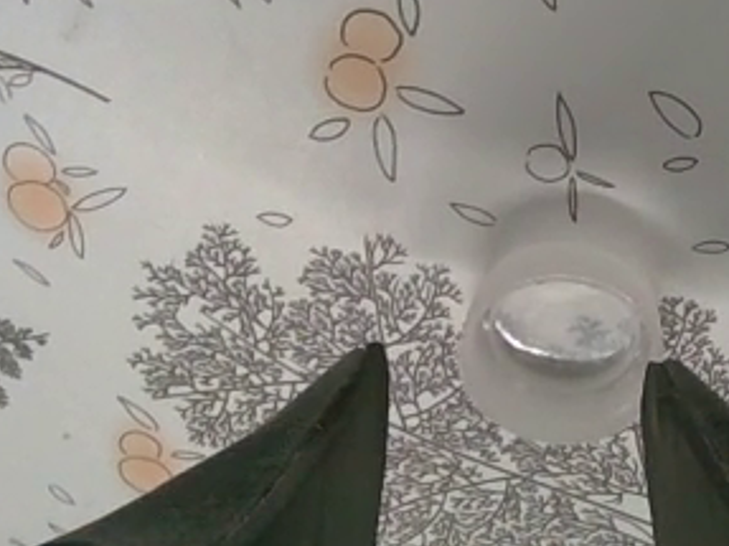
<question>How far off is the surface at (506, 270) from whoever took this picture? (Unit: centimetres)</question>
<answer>Close to 16 cm.</answer>
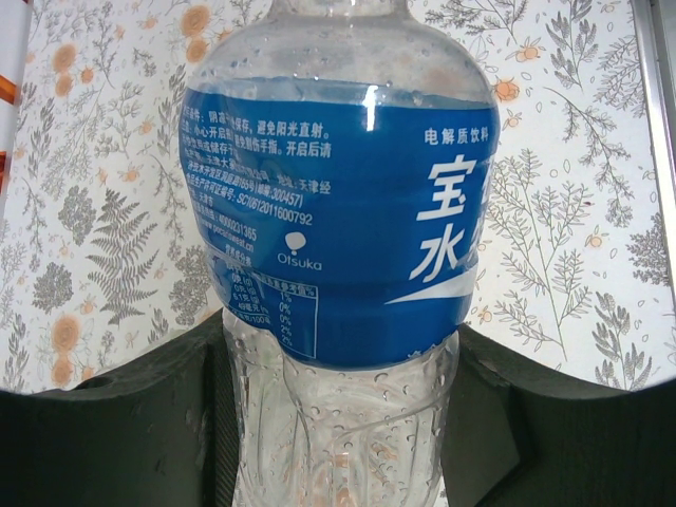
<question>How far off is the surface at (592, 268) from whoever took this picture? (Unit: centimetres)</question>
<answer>Close to 31 cm.</answer>
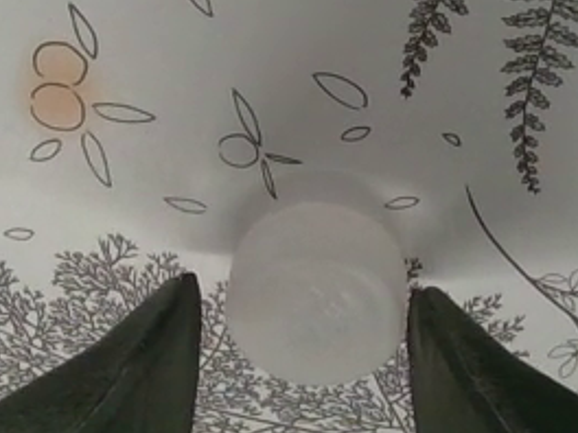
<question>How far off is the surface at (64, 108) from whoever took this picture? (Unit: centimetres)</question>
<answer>Close to 15 cm.</answer>
